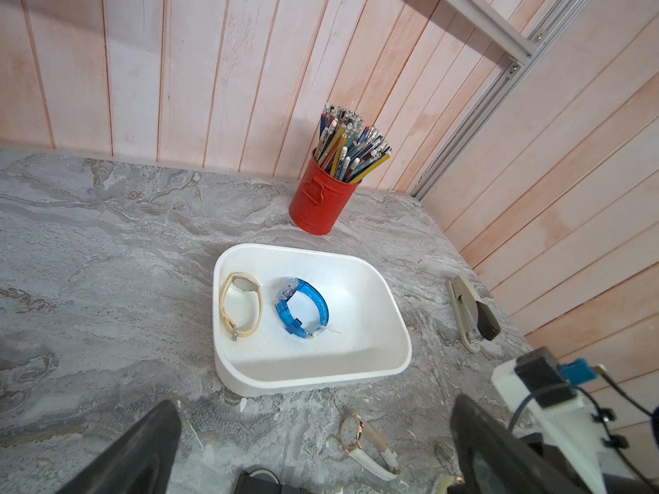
(1) Which of the beige watch near (243, 280) or the cream watch near (356, 429) sits with a smaller gap to the image's upper border?
Solution: the beige watch
(2) If the image is covered over from the top downward, is the blue watch near (295, 285) hidden before the cream watch near (356, 429)?
Solution: yes
(3) Would sliding the beige watch near (243, 280) leftward in the image start closing the horizontal gap to the cream watch near (356, 429)?
Solution: no
(4) If the camera were rotated 180 degrees about its viewing axis, would the cream watch near (356, 429) appear to the right of the gripper?
Solution: no
(5) From the camera's view, which way should the gripper move to reach the beige watch near (243, 280): left or right?
Solution: left
